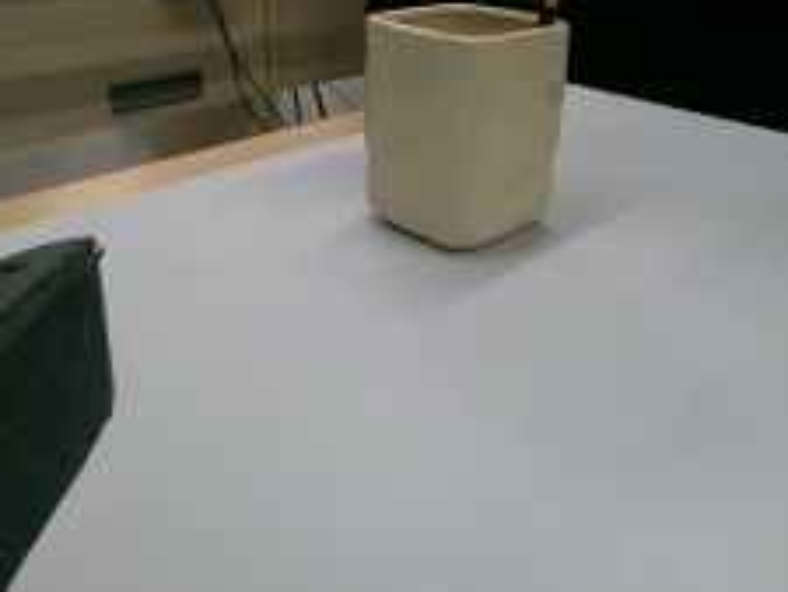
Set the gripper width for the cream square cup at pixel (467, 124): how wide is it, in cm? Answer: Somewhere near 9.6 cm.
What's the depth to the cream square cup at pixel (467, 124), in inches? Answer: About 13.7 in.
